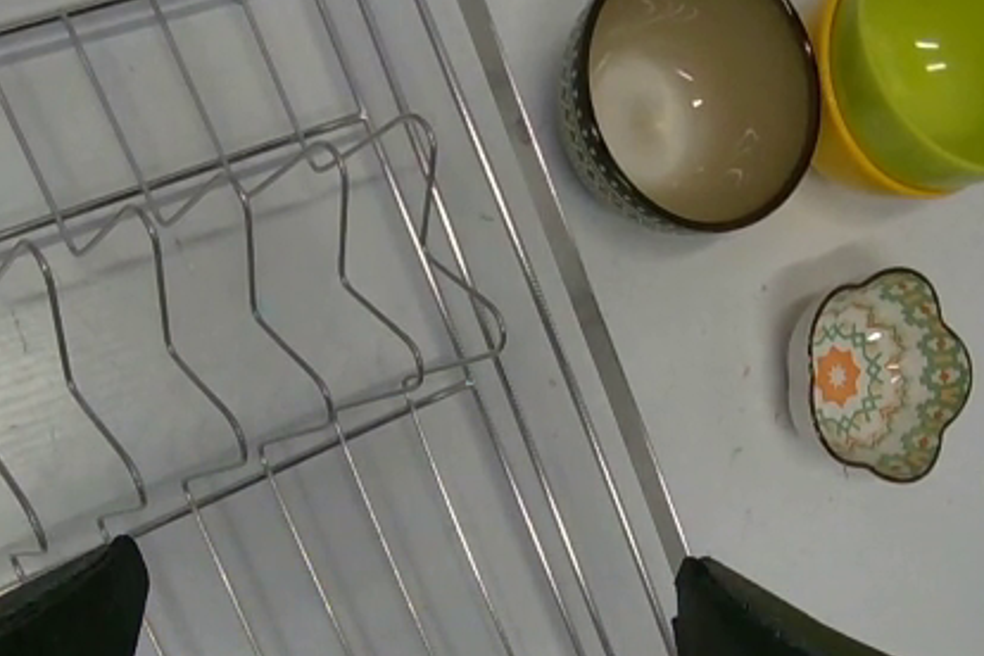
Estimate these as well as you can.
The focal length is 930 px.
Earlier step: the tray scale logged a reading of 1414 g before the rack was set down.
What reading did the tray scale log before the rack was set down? 1414 g
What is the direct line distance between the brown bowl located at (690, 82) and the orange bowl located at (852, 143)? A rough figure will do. 75 mm.
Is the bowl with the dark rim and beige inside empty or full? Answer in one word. Empty
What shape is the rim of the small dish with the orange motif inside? Scalloped, like a flower
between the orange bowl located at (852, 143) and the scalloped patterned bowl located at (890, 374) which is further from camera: The scalloped patterned bowl.
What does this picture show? A metal wire rack lies on a pale surface beside several bowls, with dark gripper fingers at the bottom edge.
